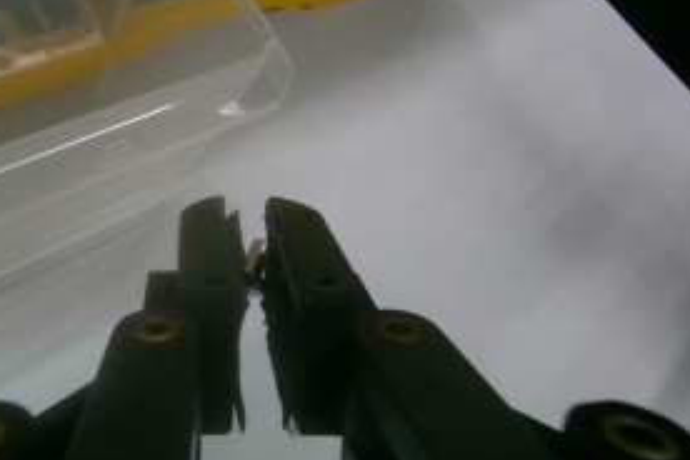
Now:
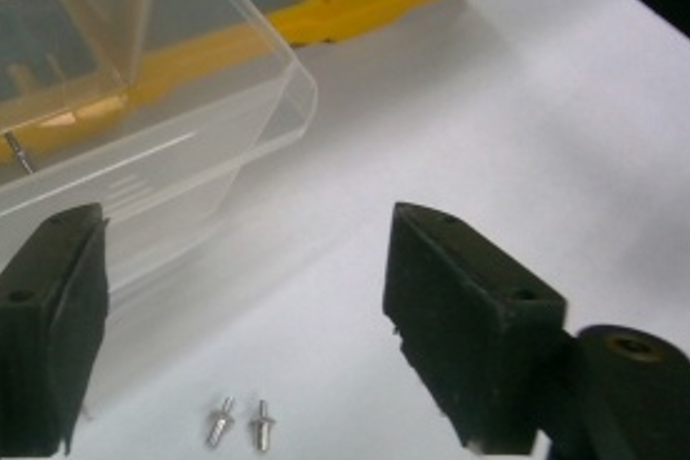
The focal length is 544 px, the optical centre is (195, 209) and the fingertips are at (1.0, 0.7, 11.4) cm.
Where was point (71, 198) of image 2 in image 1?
[69, 157]
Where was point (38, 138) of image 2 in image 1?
[22, 86]
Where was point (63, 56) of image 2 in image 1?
[48, 4]
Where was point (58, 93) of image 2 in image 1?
[43, 43]
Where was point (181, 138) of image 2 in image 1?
[165, 107]
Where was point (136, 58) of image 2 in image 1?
[121, 14]
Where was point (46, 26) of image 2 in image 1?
out of view
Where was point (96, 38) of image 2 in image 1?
out of view
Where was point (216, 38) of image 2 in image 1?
out of view
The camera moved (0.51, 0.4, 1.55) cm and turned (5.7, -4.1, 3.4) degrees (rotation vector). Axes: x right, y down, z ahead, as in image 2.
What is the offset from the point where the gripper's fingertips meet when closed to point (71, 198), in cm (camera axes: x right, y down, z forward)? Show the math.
Match in image 1: (69, 157)
Lens distortion: small
With the camera's turn undone = (69, 157) rotated by (-5.7, 4.1, -3.4) degrees = (109, 218)
Shift in x = 109 - 71 = 38 px
Pixels from centre = 109 - 195 = -86 px
Depth = (focal length * move right - pixels from centre * move ahead) / shift = (544 * 0.51 - (-86) * 1.55) / 38 = (277.44 - (-133.3)) / 38 = 410.74 / 38 = 10.8 cm
Right of the camera = (x - centre x) * depth / focal length = (71 - 195) * 10.8 / 544 = -2.5 cm
Down from the camera = (y - centre y) * depth / focal length = (198 - 209) * 10.8 / 544 = -0.2 cm
From the fingertips = (right, down, depth) - fingertips = (-2.5, -0.2, 10.8) - (1.0, 0.7, 11.4) = (-3.5, -0.9, -0.6) cm
Between the fingers? maybe
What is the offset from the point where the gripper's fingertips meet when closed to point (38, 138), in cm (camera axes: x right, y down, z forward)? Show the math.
Match in image 1: (22, 86)
Lens distortion: small
With the camera's turn undone = (22, 86) rotated by (-5.7, 4.1, -3.4) degrees = (61, 153)
Shift in x = 61 - 38 = 23 px
Pixels from centre = 61 - 195 = -134 px
Depth = (focal length * move right - pixels from centre * move ahead) / shift = (544 * 0.51 - (-134) * 1.55) / 23 = (277.44 - (-207.7)) / 23 = 485.14 / 23 = 21.1 cm
Right of the camera = (x - centre x) * depth / focal length = (38 - 195) * 21.1 / 544 = -6.1 cm
Down from the camera = (y - centre y) * depth / focal length = (138 - 209) * 21.1 / 544 = -2.8 cm
From the fingertips = (right, down, depth) - fingertips = (-6.1, -2.8, 21.1) - (1.0, 0.7, 11.4) = (-7.1, -3.5, 9.7) cm
Between the fingers? no
